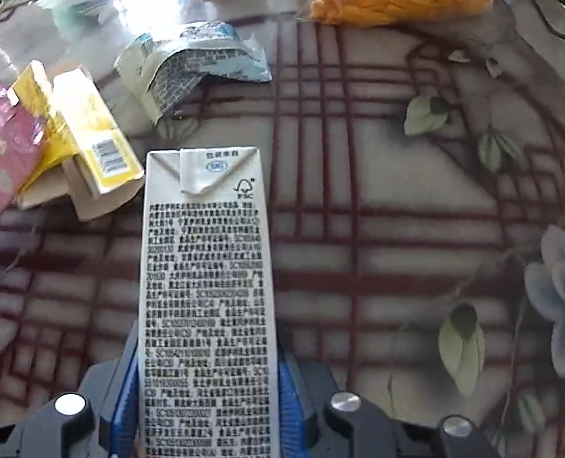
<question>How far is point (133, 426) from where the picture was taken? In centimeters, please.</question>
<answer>7.7 centimeters</answer>
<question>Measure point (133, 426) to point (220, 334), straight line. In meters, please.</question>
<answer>0.033 meters</answer>
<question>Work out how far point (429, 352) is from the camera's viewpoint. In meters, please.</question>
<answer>0.161 meters</answer>
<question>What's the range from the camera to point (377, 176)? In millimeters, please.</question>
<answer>201 millimeters</answer>
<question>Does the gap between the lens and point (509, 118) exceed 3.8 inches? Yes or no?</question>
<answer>yes</answer>
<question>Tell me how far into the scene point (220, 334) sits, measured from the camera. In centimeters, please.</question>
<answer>9.6 centimeters</answer>
